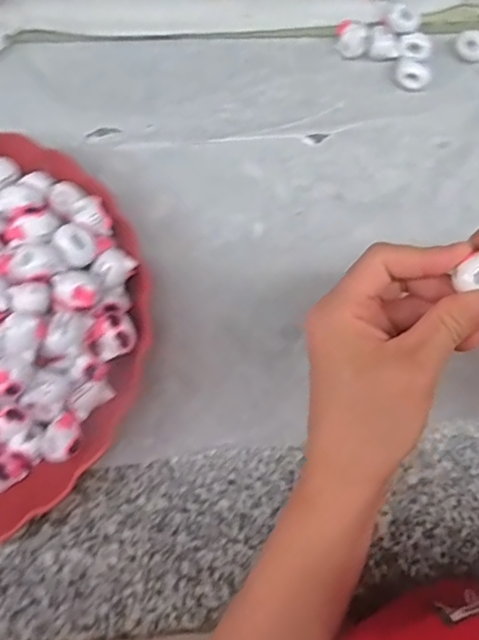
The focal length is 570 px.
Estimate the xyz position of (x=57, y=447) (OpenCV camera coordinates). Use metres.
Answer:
(-0.104, 0.072, 0.357)

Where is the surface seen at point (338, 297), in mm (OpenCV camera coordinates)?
(45, -11, 257)

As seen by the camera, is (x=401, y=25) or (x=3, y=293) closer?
(x=3, y=293)

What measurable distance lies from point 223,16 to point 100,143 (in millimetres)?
135

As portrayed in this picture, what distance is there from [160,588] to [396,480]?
0.510 feet

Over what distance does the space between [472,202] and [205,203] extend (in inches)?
7.45

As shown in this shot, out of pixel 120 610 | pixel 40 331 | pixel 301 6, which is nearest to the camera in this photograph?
pixel 40 331

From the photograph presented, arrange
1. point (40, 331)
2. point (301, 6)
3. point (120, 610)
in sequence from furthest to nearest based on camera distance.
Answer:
point (301, 6) → point (120, 610) → point (40, 331)

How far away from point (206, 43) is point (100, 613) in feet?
1.258

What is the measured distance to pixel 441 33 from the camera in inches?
15.82

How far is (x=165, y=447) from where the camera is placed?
37.7cm

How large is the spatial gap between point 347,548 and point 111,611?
0.583 ft

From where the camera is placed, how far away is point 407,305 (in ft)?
0.917

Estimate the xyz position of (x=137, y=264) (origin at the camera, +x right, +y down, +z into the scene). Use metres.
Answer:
(-0.061, -0.034, 0.352)

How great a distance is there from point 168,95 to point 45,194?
0.118 metres

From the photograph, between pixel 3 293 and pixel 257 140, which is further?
pixel 257 140

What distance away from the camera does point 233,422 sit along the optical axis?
378 millimetres

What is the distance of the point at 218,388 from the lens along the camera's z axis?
0.380 meters

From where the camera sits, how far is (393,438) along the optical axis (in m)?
0.237

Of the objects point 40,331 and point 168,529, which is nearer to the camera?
point 40,331

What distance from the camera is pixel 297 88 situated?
1.321 feet

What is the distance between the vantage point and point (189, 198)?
39.9cm

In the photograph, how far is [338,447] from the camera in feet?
0.823
